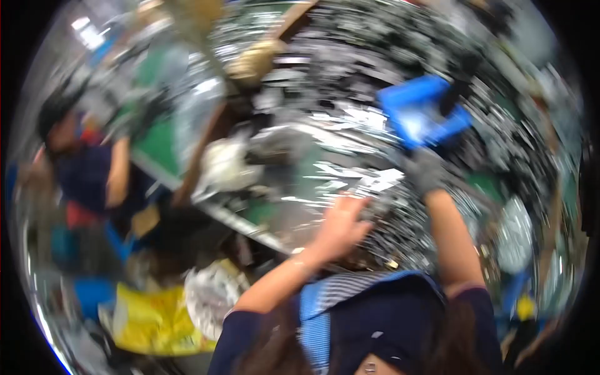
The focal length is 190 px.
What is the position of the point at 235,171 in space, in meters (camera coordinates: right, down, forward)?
(-0.135, -0.031, 0.377)

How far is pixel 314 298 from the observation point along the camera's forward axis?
8.70 inches

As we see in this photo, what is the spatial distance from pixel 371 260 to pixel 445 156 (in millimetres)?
303

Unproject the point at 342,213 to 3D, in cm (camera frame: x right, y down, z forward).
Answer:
(6.9, 4.4, 31.3)

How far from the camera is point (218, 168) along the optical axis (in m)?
0.366

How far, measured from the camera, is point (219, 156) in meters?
0.369

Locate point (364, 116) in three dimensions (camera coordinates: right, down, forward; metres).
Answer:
(0.150, -0.168, 0.417)

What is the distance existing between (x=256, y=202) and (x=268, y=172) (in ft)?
0.372

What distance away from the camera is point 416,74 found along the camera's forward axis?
16.26 inches

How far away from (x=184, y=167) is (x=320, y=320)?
1.328 feet

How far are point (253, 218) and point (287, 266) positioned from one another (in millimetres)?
154

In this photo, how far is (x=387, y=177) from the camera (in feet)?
1.252

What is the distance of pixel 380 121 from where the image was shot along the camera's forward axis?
0.407 meters

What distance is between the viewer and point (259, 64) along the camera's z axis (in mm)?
372

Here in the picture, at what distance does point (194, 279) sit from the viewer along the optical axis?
0.637m

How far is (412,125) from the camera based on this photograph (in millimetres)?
342
